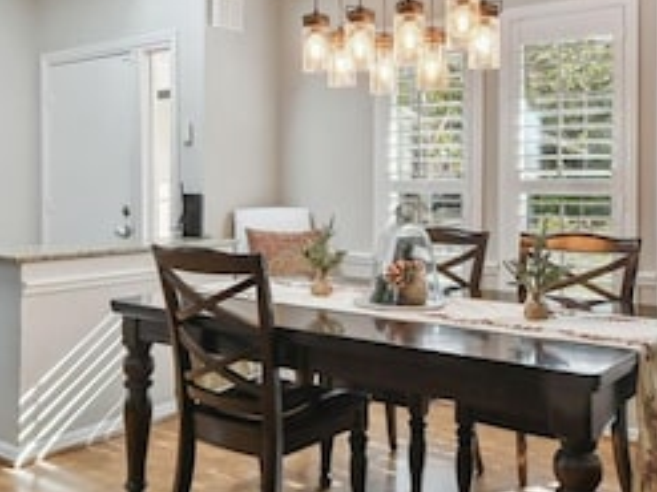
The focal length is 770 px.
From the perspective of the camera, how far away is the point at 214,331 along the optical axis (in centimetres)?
270

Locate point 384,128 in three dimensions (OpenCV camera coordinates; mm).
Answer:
(338, -702, 4521)

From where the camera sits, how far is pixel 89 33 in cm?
529

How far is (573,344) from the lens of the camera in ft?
7.18

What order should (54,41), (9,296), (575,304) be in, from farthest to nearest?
(54,41), (9,296), (575,304)

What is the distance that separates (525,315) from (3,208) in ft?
14.2

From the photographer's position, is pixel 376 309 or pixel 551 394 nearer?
pixel 551 394

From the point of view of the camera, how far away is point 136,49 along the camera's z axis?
4972 millimetres

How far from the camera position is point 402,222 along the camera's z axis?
2794 millimetres

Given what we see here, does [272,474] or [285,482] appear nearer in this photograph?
[272,474]

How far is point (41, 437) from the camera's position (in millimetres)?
3738

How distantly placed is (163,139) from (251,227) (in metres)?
0.98

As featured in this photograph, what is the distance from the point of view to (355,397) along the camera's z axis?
277cm

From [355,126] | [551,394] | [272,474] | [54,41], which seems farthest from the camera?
[54,41]

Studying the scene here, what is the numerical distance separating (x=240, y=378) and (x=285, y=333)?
0.69 feet

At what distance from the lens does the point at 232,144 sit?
474cm

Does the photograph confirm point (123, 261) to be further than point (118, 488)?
Yes

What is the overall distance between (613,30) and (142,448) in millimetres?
2820

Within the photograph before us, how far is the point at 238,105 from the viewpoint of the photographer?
4.76m

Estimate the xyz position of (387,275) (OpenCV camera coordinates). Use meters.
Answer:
(0.21, 0.09, 2.74)

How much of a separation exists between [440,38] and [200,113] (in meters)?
2.46

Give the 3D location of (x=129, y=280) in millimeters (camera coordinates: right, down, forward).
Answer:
(-1005, 160, 4054)

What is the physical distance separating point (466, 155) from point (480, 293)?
131cm
